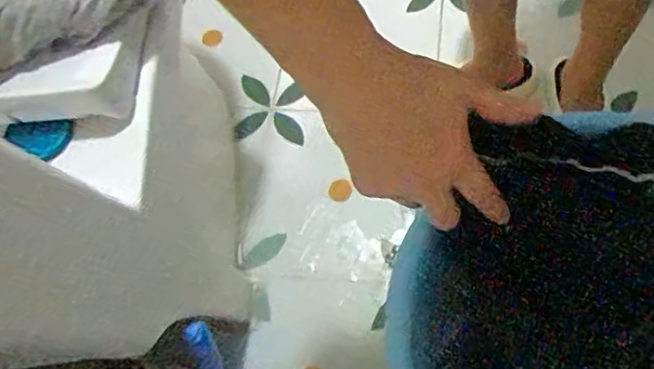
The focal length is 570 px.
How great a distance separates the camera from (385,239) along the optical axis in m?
0.949

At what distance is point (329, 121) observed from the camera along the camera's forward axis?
0.376 m

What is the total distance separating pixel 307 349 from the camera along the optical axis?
91.6cm

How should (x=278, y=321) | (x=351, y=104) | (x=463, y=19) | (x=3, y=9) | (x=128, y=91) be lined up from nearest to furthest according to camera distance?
(x=351, y=104), (x=3, y=9), (x=128, y=91), (x=278, y=321), (x=463, y=19)

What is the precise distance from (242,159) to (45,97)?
447mm

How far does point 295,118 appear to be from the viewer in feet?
3.455

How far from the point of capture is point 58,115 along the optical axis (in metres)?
0.633

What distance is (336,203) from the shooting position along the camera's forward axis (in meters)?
0.992

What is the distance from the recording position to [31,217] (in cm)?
84.1

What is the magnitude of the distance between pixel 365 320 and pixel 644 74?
0.724m

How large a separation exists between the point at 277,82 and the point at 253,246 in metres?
0.317

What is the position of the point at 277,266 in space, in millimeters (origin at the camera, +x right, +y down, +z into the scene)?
(-70, 128, 970)

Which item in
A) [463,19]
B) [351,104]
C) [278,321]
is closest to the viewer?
[351,104]

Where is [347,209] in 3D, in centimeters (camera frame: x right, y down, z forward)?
(4.2, 4.0, 98.2)

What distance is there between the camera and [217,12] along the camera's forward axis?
113.0 centimetres

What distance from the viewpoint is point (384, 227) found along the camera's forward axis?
0.956 m

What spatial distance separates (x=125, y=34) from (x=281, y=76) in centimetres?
49.9

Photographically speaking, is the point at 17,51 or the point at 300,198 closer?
the point at 17,51

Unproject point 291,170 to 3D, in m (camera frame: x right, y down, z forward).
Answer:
(-0.054, -0.027, 1.023)

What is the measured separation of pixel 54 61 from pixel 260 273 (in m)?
0.466

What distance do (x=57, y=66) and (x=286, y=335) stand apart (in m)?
0.509

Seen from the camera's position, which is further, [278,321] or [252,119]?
[252,119]

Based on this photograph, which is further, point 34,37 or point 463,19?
point 463,19
